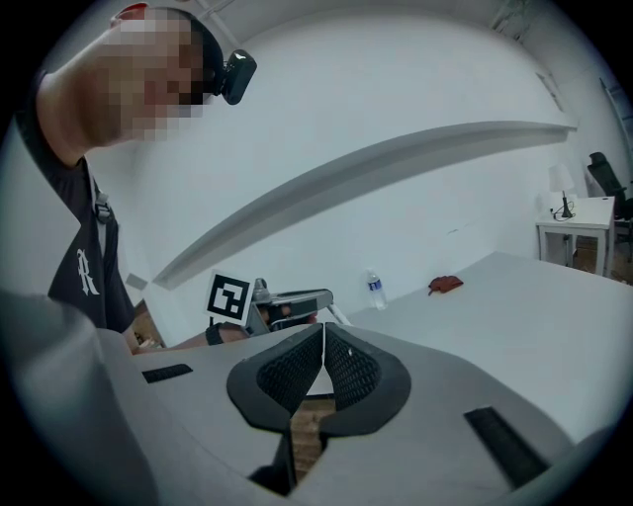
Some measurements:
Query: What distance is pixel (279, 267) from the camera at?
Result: The camera depth at pixel (279, 267) is 76 cm.
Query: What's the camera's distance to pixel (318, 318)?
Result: Pixel (318, 318) sits 77 cm from the camera.
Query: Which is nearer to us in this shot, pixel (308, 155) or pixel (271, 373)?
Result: Measured from the camera, the closer of pixel (308, 155) and pixel (271, 373) is pixel (271, 373).
